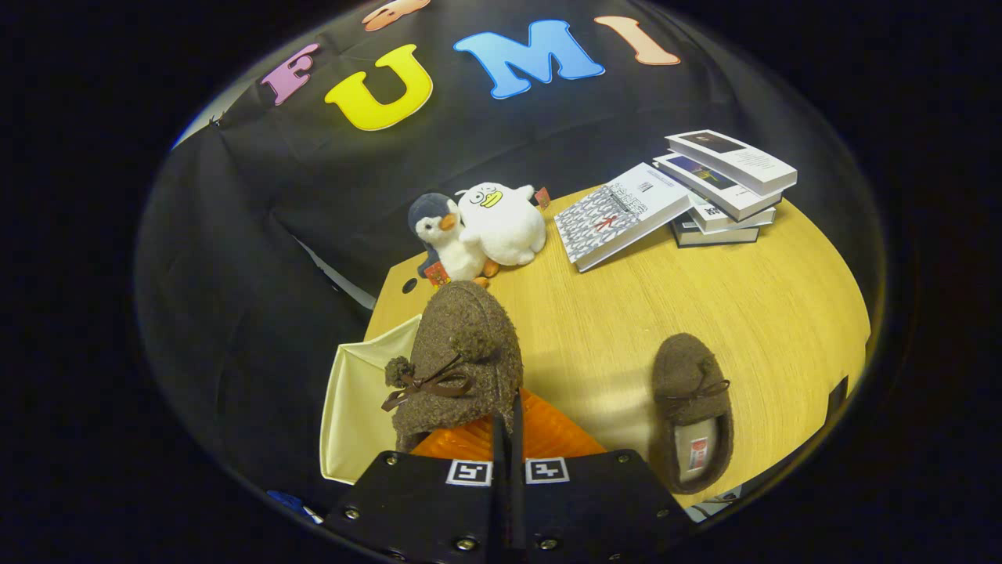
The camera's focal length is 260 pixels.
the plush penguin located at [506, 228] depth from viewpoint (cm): 47
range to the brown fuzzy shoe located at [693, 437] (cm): 18
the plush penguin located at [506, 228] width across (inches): 6
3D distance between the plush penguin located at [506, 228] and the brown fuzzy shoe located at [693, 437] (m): 0.48
